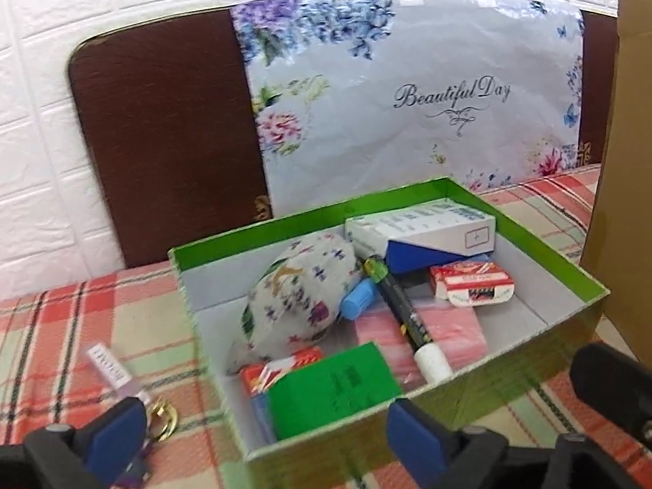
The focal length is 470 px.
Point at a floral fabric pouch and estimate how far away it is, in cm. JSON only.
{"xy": [296, 293], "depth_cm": 28.4}
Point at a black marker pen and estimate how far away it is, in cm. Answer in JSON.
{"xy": [404, 312], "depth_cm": 30.7}
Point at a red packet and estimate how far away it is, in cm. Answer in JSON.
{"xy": [473, 281], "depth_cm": 32.5}
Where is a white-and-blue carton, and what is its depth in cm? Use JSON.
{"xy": [426, 229], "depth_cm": 35.2}
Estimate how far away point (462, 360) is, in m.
0.289
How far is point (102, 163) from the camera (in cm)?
43.2
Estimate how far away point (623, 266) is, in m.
0.300
